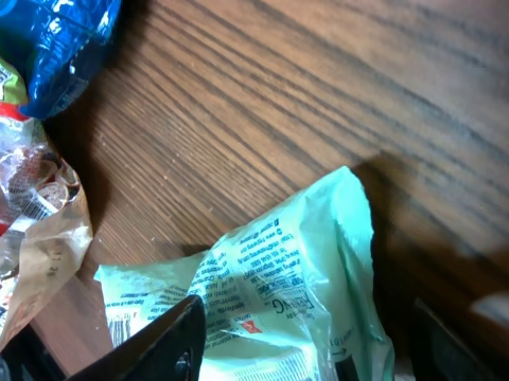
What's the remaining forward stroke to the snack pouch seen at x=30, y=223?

About 2.9 inches along the axis.

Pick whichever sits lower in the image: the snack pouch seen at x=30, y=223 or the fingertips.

The fingertips are lower in the image.

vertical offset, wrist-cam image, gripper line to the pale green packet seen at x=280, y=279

About 0.6 inches up.

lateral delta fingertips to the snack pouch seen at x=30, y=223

About 5.5 inches to the left.

